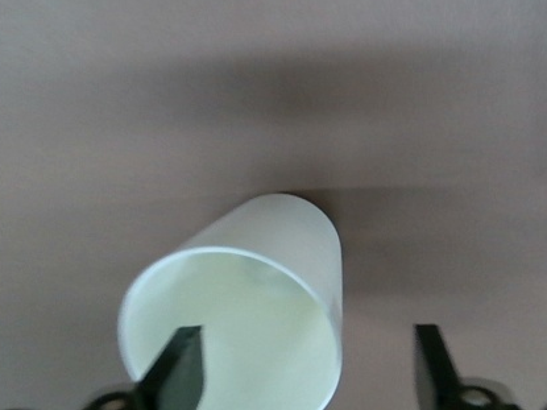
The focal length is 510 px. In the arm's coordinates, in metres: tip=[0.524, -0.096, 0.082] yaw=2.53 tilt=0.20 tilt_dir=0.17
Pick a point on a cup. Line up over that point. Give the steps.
Cup: at (257, 276)
Spot straight below the gripper: (335, 259)
Error right in the picture ≈ -0.040 m
Error up in the picture ≈ -0.016 m
Picture right, in the arm's axes = (cos(yaw), sin(yaw)) = (cos(2.53), sin(2.53)) = (-0.819, 0.574)
Picture up, in the arm's axes = (-sin(yaw), cos(yaw)) = (-0.574, -0.819)
Move = error right × picture right + error up × picture up = -0.040 × (-0.819, 0.574) + (-0.016) × (-0.574, -0.819) = (0.042, -0.010) m
Goal = tip + move = (0.524, -0.096) + (0.042, -0.010) = (0.566, -0.106) m
Length of the move = √(0.042² + (-0.010)²) = 0.043 m
Lined up before moving (within 0.02 m)? 0.043 ≥ 0.02, so no
